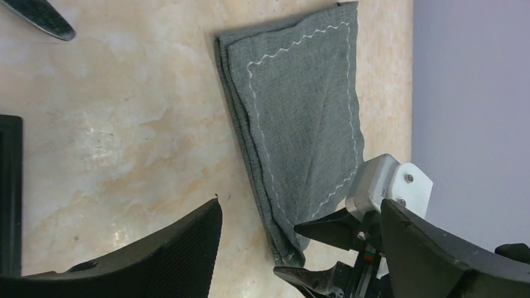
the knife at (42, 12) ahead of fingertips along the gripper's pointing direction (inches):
3.1
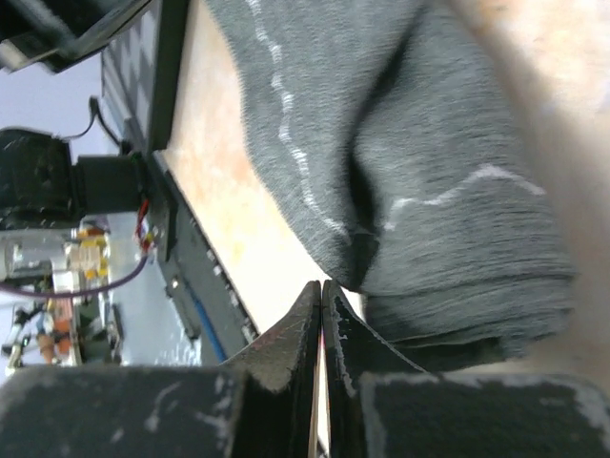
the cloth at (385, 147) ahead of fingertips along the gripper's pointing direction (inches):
0.3
